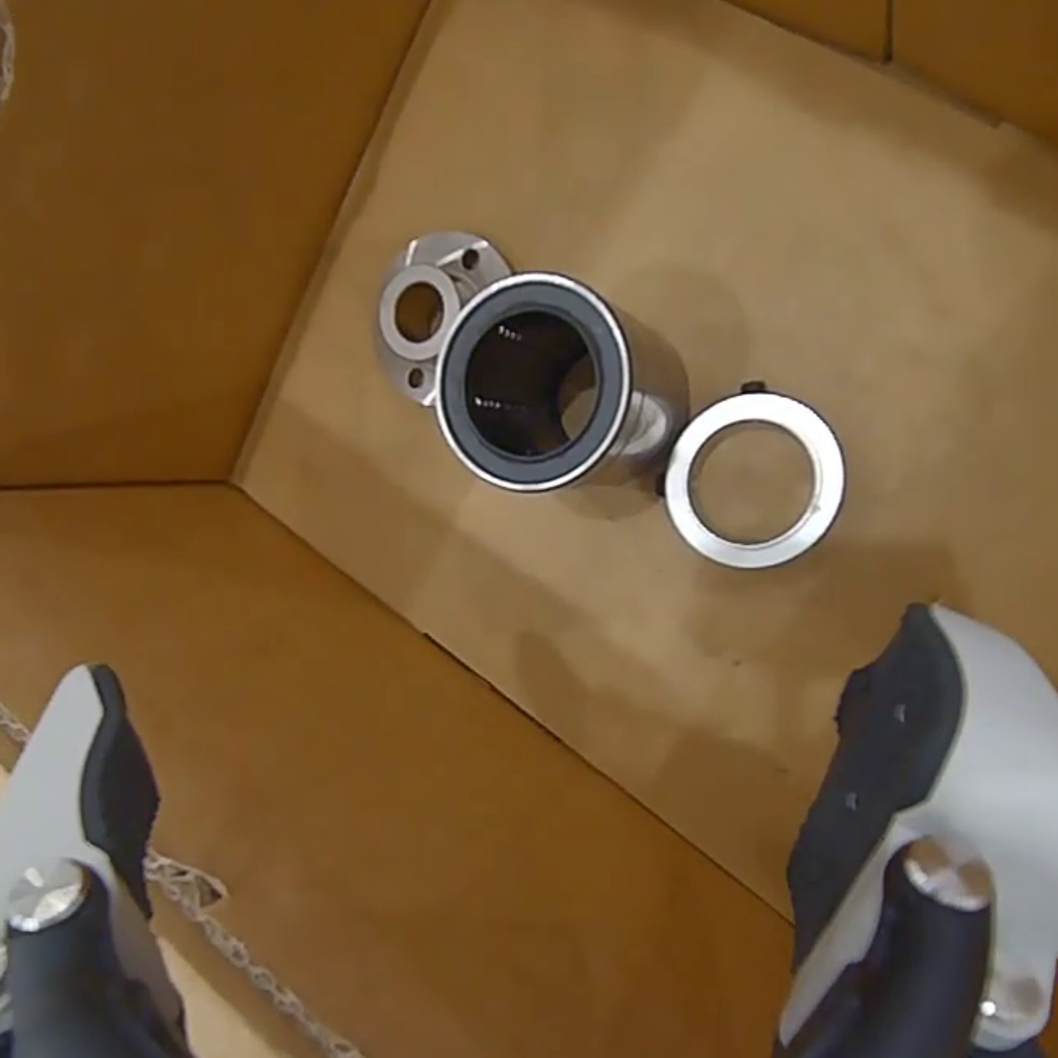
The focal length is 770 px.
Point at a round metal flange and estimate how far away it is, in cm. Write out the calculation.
Pixel: (755, 406)
Edges: (723, 563), (789, 397)
Size in the image = sqrt((789 - 723)**2 + (563 - 397)**2) = 179 px
Actual size ~ 5.1 cm
Distance from the camera = focal length * actual size / size in the image = 770 * 5.1 / 179 = 21.9 cm
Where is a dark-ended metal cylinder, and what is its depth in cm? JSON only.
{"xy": [554, 388], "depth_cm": 23.0}
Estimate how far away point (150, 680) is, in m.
0.199
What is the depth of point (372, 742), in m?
0.224
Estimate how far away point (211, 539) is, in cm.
27.4
